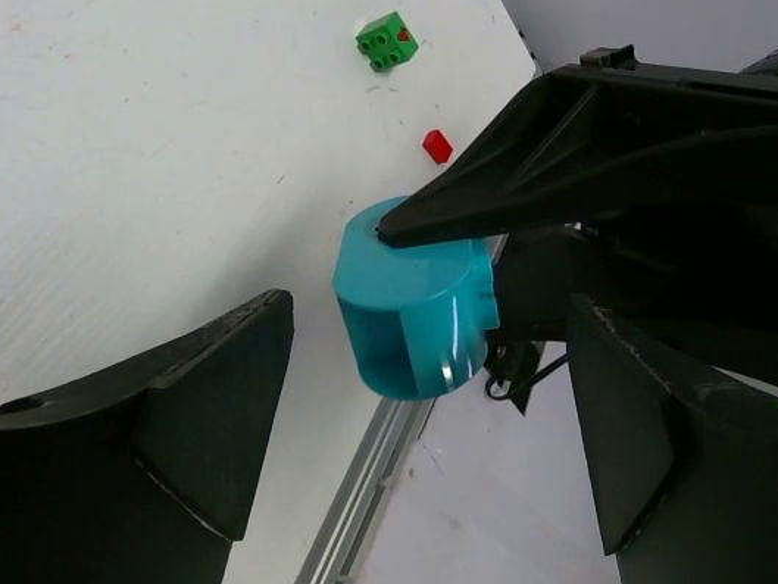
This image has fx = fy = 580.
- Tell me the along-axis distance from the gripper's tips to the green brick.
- about 0.293m
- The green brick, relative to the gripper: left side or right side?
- left
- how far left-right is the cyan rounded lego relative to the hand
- 0.002m to the left
